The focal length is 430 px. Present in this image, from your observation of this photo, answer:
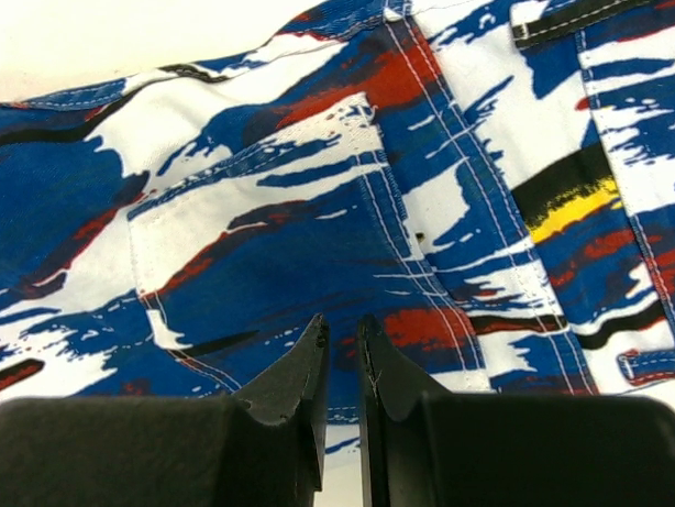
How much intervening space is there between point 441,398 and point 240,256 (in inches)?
6.50

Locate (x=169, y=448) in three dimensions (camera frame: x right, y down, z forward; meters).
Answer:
(-0.014, 0.016, 0.036)

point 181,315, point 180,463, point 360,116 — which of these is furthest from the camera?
point 181,315

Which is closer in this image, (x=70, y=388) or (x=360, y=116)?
(x=360, y=116)

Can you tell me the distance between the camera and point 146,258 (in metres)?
0.198

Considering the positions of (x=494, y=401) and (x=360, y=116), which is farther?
(x=360, y=116)

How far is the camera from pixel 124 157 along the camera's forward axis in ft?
0.616

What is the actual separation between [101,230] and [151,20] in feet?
0.325

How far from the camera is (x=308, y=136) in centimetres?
17.1

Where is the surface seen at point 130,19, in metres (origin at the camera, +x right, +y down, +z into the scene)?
(-0.096, -0.109, 0.209)

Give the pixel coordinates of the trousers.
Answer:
(318, 209)

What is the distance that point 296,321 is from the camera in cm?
20.3

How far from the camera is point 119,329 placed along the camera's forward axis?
21.4cm

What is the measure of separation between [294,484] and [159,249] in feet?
0.504

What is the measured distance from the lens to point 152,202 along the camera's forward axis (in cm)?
19.3

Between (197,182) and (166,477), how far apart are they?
166 millimetres

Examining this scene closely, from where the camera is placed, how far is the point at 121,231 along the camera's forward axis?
0.199 meters

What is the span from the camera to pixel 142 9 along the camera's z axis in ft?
0.677
